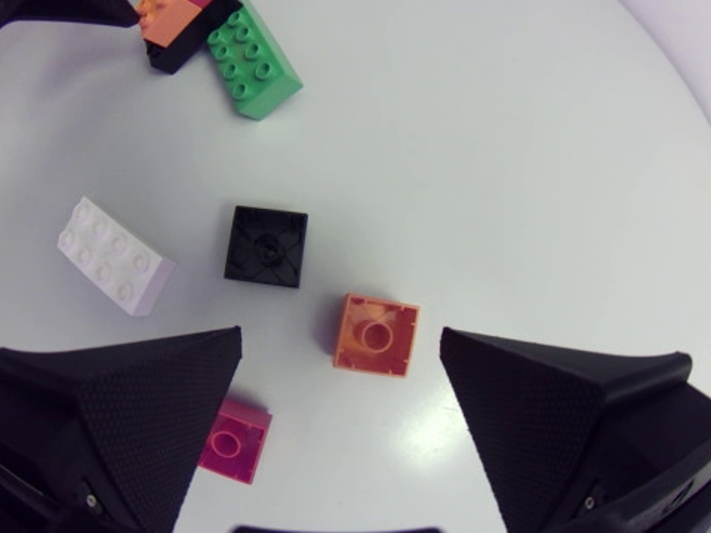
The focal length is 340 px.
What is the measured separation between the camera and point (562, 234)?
182mm

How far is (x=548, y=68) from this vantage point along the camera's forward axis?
203mm

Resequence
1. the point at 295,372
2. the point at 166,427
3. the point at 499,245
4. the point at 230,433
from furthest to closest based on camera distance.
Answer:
the point at 499,245 > the point at 295,372 > the point at 230,433 > the point at 166,427

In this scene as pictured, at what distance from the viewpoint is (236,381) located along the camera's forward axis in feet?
0.487

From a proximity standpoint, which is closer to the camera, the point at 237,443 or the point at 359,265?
the point at 237,443

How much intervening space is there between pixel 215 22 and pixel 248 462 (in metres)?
0.229

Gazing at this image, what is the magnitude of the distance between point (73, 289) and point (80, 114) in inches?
4.62

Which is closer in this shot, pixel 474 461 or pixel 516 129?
pixel 474 461

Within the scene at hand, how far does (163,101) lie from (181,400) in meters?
0.174

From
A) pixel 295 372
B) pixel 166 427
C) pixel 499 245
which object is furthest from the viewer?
pixel 499 245

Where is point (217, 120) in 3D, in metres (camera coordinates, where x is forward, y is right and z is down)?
(0.163, -0.076, -0.080)

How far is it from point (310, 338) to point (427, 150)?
11.7cm

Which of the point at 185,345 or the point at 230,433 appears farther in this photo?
the point at 230,433

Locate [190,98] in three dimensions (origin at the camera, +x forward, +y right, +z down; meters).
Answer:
(0.162, -0.096, -0.097)

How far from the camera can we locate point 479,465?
0.516 feet

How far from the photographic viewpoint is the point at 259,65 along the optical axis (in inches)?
5.45

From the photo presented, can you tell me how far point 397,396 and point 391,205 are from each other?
3.78 inches

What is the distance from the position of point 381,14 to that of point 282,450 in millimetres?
276

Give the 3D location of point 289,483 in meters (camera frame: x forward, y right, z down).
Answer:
(0.144, -0.033, 0.111)

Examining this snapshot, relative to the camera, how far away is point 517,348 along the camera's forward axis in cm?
7.6

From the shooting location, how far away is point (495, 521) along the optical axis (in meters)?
0.154

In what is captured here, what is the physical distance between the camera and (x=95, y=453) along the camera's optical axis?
3.8 cm

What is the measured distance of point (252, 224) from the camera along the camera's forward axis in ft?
0.456
